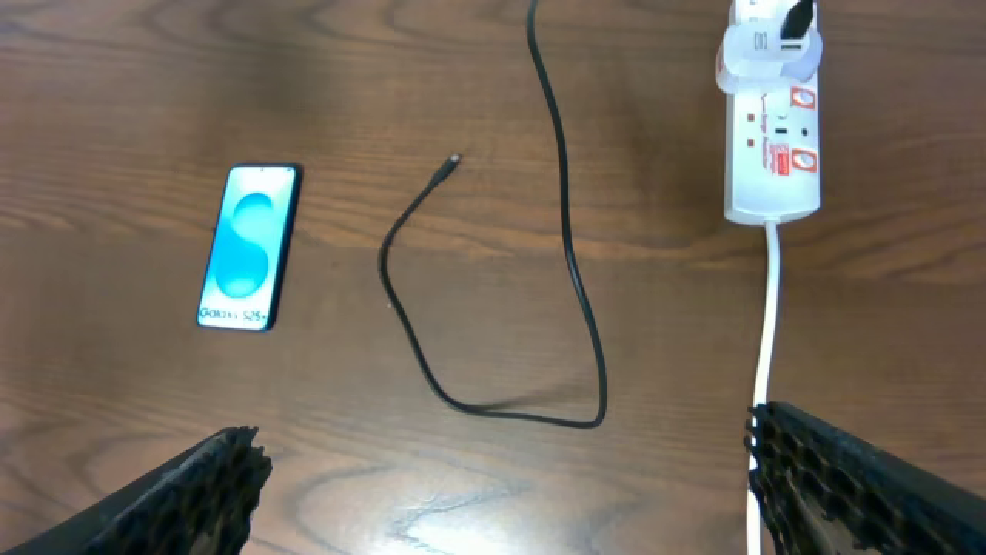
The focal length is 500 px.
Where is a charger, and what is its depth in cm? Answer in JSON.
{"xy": [768, 59], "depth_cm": 36.9}
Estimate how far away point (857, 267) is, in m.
0.38
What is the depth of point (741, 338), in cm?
38.0
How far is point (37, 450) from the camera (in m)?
0.45
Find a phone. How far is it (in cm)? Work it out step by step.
Pixel: (254, 222)
Edge pixels: (234, 329), (265, 163)
Span in pixels = √((265 − 234)² + (329 − 163)²) = 169 px
Physical span ≈ 15.6 cm
Distance from the camera = focal length × physical span / span in pixels = 500 × 15.6 / 169 = 46.2 cm
